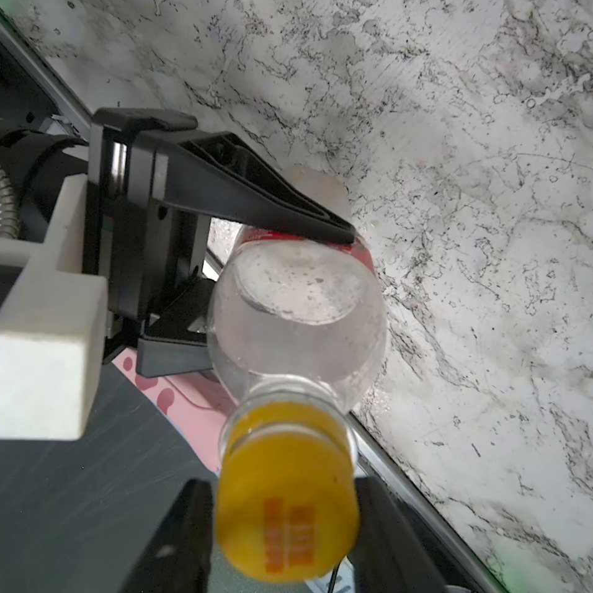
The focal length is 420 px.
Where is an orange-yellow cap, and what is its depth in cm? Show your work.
Position in the image: (288, 515)
Edge pixels: (218, 492), (355, 492)
Size in the image = 355 - 218 = 137 px
True size ≈ 2.7 cm
Distance from the camera = focal length × true size / size in the image = 420 × 2.7 / 137 = 8.3 cm
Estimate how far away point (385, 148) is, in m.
0.286
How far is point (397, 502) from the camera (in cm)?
33.7
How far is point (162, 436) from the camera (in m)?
0.370
